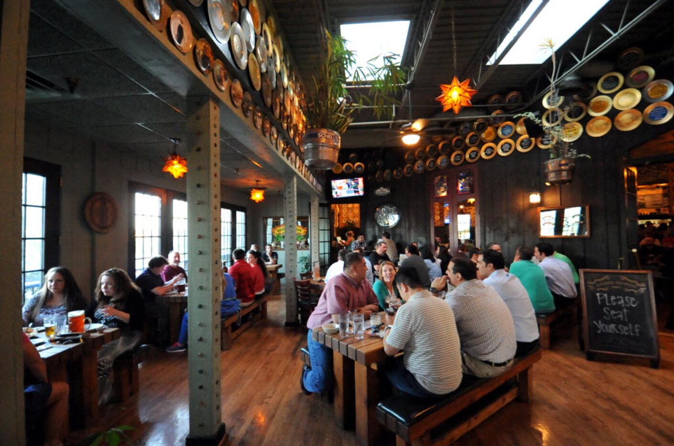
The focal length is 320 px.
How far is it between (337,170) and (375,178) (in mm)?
1268

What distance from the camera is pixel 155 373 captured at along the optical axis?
3.76 metres

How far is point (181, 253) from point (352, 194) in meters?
5.48

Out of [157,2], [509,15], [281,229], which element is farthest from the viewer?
[281,229]

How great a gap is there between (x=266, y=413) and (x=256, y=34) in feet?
12.0

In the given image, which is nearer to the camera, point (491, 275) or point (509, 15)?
point (491, 275)

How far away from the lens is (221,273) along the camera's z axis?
2.70m

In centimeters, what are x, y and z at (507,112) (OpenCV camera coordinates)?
(379, -244, 718)

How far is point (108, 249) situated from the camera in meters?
4.91

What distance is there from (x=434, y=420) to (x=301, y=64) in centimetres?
533

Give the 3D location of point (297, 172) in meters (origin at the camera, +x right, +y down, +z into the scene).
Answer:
(-0.69, -0.89, 5.66)

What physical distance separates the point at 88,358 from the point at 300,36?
4620 mm

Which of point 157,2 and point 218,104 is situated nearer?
point 157,2

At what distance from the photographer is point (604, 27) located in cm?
468

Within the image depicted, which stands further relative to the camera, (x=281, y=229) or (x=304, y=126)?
(x=281, y=229)

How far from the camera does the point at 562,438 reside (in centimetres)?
247

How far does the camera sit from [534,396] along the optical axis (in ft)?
10.2

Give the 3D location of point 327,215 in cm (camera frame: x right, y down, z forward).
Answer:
(-33, -27, 1127)

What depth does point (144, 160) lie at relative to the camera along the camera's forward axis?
5746 mm

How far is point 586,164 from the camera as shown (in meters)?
6.04

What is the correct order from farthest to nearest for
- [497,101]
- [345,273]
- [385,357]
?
[497,101]
[345,273]
[385,357]

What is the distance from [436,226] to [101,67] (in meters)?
8.01

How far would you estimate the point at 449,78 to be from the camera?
6.22m
